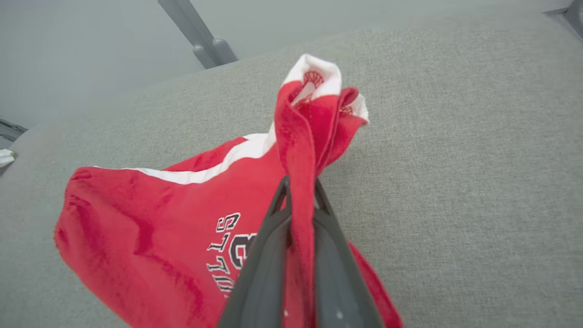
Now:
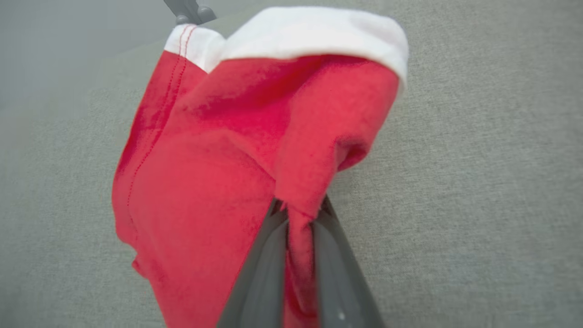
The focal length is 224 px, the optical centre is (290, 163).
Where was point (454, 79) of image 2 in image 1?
[416, 158]
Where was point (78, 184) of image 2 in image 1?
hidden
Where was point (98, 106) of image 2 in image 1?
[117, 145]
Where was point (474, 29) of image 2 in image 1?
[442, 108]
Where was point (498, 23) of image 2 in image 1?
[465, 103]
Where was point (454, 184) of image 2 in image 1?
[402, 258]
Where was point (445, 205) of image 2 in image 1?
[391, 277]
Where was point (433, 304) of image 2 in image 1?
out of view
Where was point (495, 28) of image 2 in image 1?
[461, 108]
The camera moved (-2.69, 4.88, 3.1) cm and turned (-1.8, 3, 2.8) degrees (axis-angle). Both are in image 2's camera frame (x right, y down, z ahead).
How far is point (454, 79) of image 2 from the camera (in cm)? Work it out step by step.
In image 1: (416, 158)
Lens distortion: small
With the camera's turn undone = (416, 158) rotated by (1.8, -3, -2.8) degrees = (401, 145)
Disparity in y = 145 - 79 = 66 px
Pixels from centre = 145 - 163 = -18 px
Depth = (focal length * move down - pixels from centre * move ahead) / disparity = (224 * 4.88 - (-18) * 3.1) / 66 = (1093.12 - (-55.8)) / 66 = 1148.92 / 66 = 17.4 cm
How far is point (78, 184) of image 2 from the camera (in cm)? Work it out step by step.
In image 1: hidden, so can't triangulate
Depth by eye: about 22.9 cm
